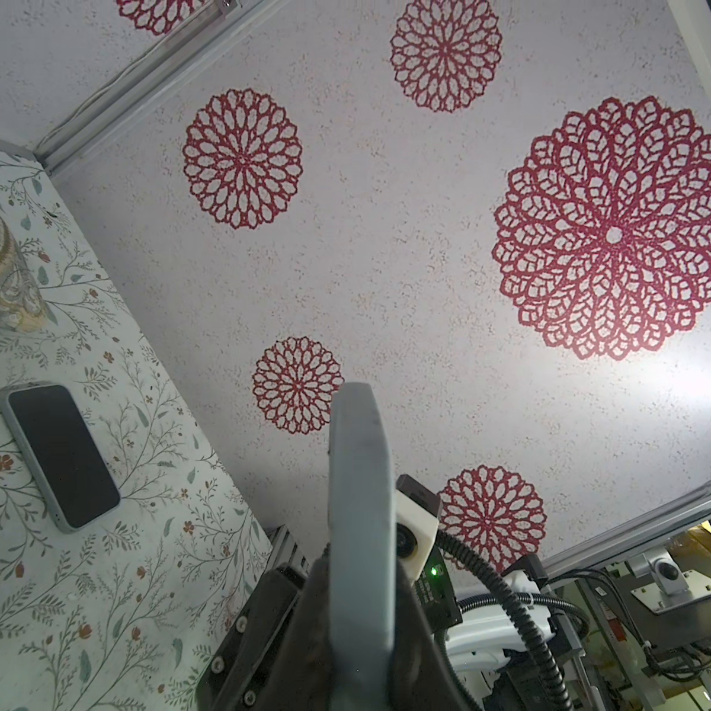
1. What's your best estimate of how long the phone located at (41, 410) is?
[1] 7.0 centimetres
[2] 14.8 centimetres
2
2. what depth is the phone located at (41, 410) at
[1] 41.8 centimetres
[2] 25.1 centimetres
1
